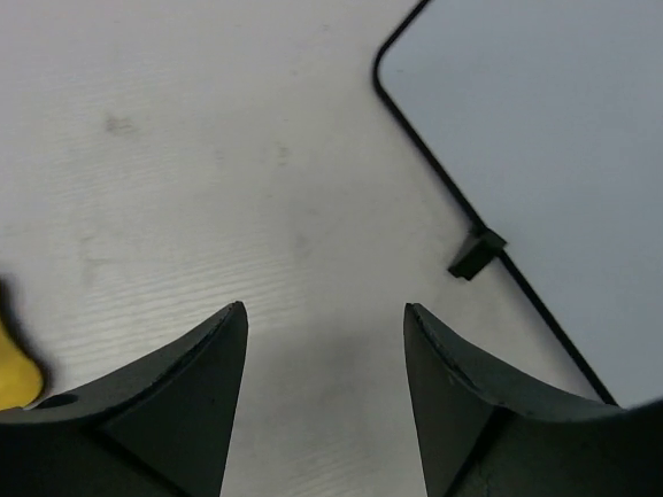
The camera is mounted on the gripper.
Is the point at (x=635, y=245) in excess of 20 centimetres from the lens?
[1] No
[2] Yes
[2] Yes
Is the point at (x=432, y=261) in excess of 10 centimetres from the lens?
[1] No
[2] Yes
[2] Yes
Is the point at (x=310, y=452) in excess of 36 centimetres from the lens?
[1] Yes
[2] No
[2] No
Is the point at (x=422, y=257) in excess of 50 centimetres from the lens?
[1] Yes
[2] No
[2] No
